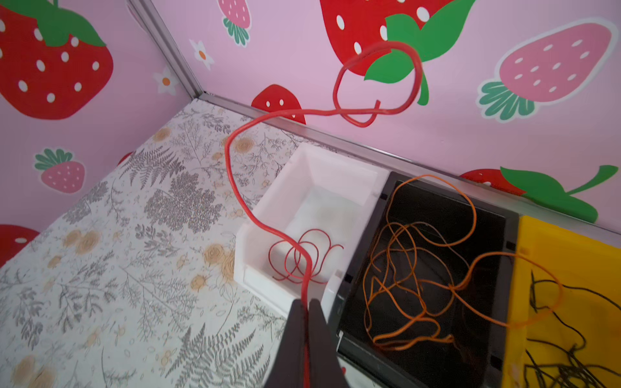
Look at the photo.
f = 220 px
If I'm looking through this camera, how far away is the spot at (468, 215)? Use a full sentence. The spot at (468, 215) is at a depth of 220 mm.
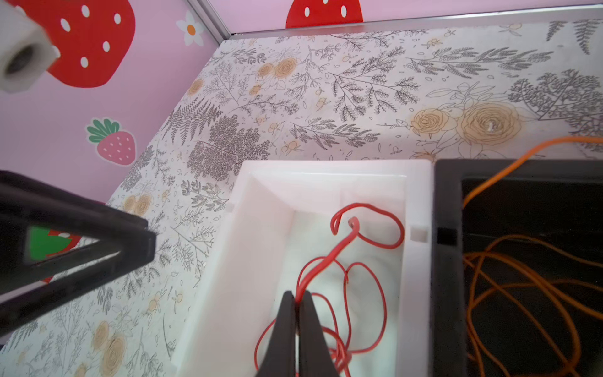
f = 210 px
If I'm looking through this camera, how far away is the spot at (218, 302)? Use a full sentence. The spot at (218, 302) is at a depth of 135 mm.
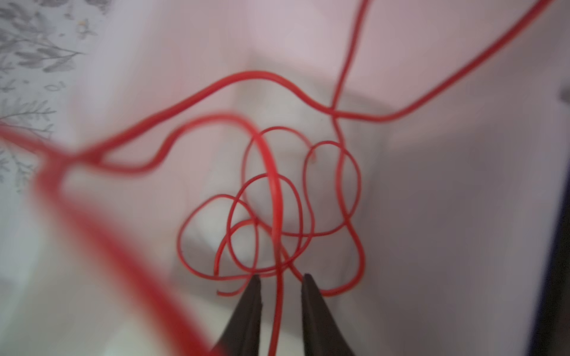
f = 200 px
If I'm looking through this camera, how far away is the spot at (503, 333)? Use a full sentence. The spot at (503, 333) is at a depth of 127 mm.
